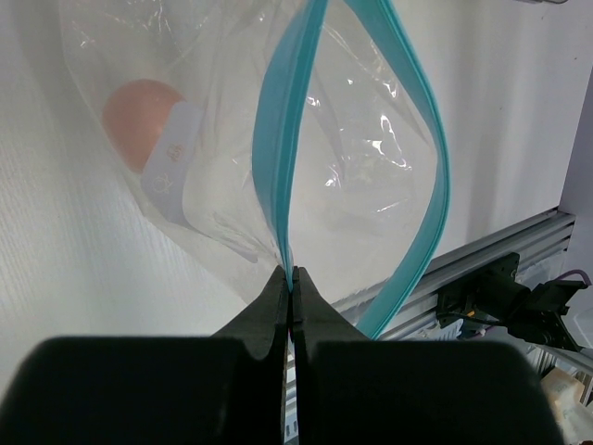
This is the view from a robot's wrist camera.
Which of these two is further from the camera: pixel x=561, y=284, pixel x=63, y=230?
Pixel x=561, y=284.
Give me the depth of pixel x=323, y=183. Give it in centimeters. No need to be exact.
Around 35 centimetres.
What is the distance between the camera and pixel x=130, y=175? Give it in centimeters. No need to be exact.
Around 25 centimetres.
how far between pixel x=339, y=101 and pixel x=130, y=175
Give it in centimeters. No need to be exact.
Around 19 centimetres.
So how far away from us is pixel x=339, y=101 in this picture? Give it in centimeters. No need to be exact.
Around 33 centimetres.
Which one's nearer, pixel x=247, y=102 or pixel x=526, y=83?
Pixel x=247, y=102.
